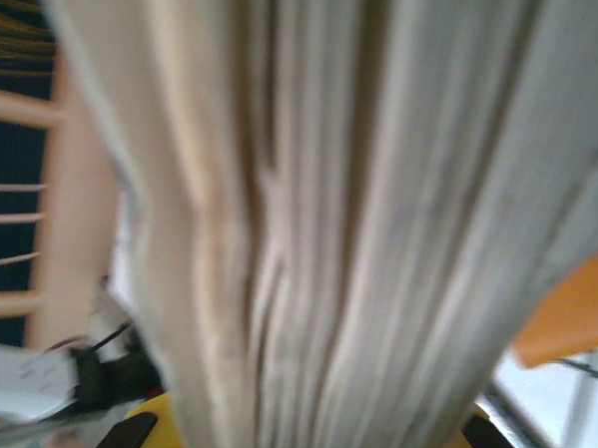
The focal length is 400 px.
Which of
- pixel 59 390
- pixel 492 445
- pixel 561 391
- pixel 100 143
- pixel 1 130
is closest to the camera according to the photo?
pixel 492 445

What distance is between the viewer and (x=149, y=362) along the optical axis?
1.795 feet

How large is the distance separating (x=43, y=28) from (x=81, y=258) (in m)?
0.416

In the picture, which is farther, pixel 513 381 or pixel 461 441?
pixel 513 381

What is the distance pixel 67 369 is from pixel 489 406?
436 millimetres

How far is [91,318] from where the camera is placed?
80.1 centimetres

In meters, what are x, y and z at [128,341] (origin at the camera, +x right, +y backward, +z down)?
(-0.276, -0.628, 0.190)

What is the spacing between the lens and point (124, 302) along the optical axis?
67.4 centimetres

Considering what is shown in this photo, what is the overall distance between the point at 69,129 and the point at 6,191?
15.0cm

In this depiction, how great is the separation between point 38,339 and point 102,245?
21.2 centimetres

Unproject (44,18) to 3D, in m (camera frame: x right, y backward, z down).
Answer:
(-0.429, -0.649, -0.347)

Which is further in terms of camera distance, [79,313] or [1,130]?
[79,313]

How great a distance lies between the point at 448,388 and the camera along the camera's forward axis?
6.1 centimetres

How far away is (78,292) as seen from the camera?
2.545 feet

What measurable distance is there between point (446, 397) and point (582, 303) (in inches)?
7.10

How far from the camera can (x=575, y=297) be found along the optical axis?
0.199 meters

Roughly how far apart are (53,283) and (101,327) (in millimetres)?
124

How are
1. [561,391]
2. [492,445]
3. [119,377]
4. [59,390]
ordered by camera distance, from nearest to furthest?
[492,445] < [561,391] < [59,390] < [119,377]

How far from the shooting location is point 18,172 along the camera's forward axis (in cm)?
66.8

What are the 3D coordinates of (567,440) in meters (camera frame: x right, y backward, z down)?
(0.142, -0.210, 0.115)

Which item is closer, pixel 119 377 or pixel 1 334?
pixel 119 377

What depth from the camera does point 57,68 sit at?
67.5 centimetres

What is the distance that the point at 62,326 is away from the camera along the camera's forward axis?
2.523 ft
